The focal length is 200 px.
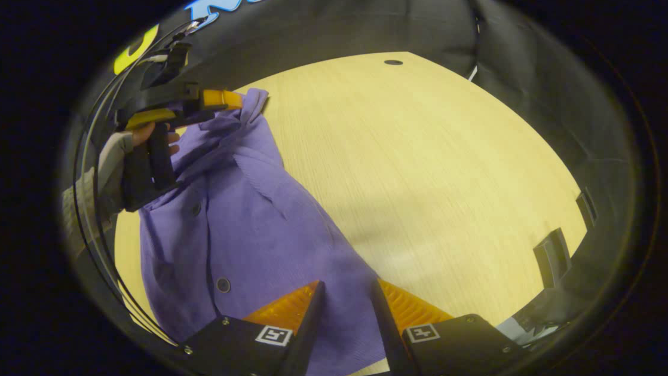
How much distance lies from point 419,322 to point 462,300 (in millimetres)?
101

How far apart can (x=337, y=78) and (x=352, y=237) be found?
0.43m

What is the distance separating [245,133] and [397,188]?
0.859ft

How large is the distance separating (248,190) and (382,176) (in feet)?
0.56

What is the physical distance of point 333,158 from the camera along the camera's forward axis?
0.25m

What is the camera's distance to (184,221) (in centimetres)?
21.1

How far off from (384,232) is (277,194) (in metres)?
0.12

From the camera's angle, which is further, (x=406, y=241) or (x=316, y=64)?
(x=316, y=64)

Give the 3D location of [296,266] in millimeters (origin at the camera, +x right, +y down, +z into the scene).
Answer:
(-38, 87, 172)

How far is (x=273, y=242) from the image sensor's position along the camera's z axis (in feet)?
0.63

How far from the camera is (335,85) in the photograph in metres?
0.38

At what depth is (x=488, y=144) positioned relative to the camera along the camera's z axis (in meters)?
0.21

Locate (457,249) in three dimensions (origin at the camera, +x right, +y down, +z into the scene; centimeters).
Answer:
(12.2, 6.8, 15.1)

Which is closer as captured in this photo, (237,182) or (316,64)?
(237,182)

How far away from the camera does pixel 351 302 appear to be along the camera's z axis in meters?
0.14

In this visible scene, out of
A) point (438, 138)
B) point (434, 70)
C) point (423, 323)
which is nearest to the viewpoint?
point (423, 323)

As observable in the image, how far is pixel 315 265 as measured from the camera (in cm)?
16.5

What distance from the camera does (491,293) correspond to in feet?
0.37

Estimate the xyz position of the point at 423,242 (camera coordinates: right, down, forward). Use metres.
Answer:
(0.087, 0.060, 0.165)

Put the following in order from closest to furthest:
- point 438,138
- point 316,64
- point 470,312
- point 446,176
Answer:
point 470,312, point 446,176, point 438,138, point 316,64

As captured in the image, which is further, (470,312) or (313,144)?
(313,144)

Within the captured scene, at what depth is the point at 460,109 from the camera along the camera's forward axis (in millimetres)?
265

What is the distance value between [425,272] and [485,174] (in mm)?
160
